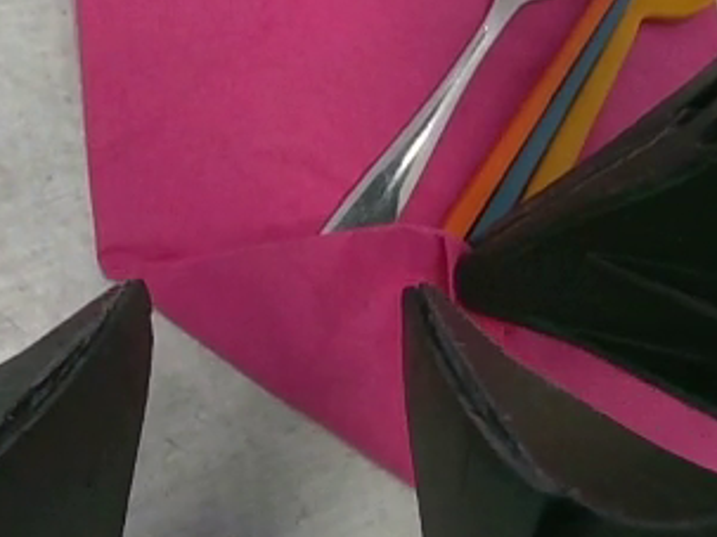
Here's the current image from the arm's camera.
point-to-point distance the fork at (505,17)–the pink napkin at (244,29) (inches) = 3.0
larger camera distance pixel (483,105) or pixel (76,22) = pixel (483,105)
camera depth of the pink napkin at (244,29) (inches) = 8.8
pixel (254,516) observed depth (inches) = 8.2
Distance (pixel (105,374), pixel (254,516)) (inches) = 3.9
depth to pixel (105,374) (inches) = 4.6
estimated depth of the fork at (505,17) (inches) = 10.1
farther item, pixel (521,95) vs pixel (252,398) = pixel (521,95)
